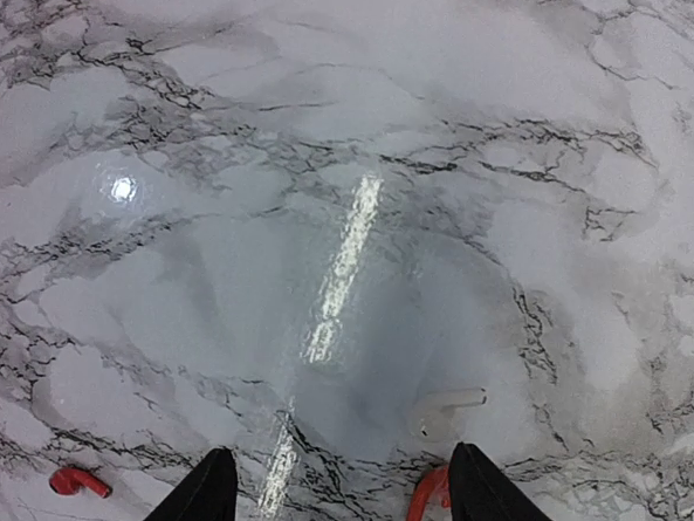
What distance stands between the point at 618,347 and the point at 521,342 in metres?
0.048

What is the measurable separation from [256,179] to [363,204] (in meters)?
0.044

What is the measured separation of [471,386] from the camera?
14.5 centimetres

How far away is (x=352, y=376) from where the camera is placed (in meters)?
0.149

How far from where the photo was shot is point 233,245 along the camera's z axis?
6.14 inches

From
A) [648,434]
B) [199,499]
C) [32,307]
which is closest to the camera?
[199,499]

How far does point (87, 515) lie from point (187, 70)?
23.0cm

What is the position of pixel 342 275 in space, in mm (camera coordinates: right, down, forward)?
(-2, 6, 152)

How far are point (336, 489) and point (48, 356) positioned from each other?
0.151 meters

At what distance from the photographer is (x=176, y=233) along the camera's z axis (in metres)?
0.158

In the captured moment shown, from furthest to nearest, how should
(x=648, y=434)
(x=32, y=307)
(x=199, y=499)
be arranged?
(x=32, y=307) > (x=648, y=434) > (x=199, y=499)

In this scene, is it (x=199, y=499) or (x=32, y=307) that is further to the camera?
(x=32, y=307)

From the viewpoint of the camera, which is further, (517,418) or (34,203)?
(34,203)

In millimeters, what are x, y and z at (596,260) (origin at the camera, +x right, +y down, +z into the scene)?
(103, 0, 146)

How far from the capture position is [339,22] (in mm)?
162

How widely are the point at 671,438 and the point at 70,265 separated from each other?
0.298 metres

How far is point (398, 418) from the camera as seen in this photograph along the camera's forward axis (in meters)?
0.146

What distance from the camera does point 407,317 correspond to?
0.489 feet

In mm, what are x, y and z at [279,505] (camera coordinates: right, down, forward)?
(-28, 102, 146)

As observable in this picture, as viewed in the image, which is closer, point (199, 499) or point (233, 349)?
point (199, 499)

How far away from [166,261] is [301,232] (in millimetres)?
59

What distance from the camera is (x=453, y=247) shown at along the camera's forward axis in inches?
5.91

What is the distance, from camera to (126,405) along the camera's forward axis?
0.503 feet
